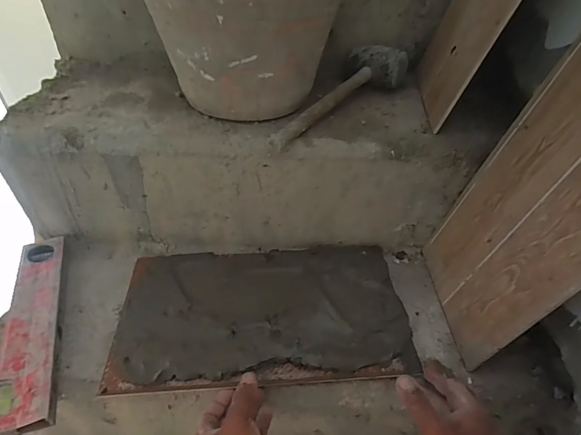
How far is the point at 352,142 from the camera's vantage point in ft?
1.627

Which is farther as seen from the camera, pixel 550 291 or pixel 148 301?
pixel 148 301

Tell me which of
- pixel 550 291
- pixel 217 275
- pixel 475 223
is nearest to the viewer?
pixel 550 291

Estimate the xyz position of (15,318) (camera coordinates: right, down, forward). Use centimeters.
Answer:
(-35.9, 13.2, 47.0)

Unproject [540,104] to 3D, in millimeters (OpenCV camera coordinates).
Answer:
(293, -133, 423)

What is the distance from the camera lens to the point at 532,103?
1.431 ft

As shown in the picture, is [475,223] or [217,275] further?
[217,275]

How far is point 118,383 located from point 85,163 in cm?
29.5

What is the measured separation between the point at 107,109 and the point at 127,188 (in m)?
0.118

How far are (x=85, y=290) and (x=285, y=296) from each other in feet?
0.988

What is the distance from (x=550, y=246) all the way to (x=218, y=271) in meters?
0.426

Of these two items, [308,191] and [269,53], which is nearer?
[269,53]

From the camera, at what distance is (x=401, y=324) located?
1.624 feet

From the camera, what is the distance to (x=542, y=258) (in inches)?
15.04

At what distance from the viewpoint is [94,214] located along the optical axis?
0.567 meters

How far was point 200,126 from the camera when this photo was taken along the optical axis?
0.502 m

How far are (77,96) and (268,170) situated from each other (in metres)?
0.324

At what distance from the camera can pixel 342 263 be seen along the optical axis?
56.0cm

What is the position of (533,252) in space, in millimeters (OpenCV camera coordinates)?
(266, 38, 394)

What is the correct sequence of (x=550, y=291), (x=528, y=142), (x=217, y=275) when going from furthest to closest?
1. (x=217, y=275)
2. (x=528, y=142)
3. (x=550, y=291)

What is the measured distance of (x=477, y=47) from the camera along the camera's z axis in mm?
441

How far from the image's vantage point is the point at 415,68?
2.039 feet

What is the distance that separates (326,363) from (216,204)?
278 mm
